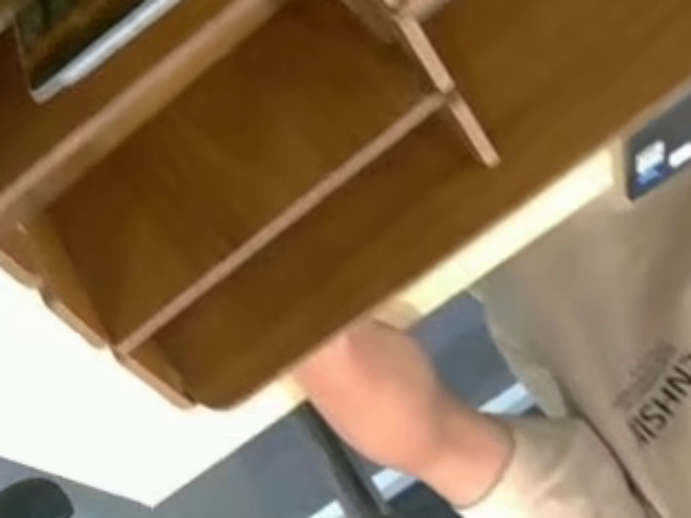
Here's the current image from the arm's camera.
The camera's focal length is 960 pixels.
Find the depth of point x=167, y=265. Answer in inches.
Roughly 9.1 in
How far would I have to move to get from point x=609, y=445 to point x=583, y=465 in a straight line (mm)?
Roughly 49 mm
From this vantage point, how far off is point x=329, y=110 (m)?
Roughly 0.231 m
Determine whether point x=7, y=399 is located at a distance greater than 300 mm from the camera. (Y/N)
Y
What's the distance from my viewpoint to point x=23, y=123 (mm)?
Roughly 202 mm
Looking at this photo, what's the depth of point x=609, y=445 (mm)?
Roughly 720 mm
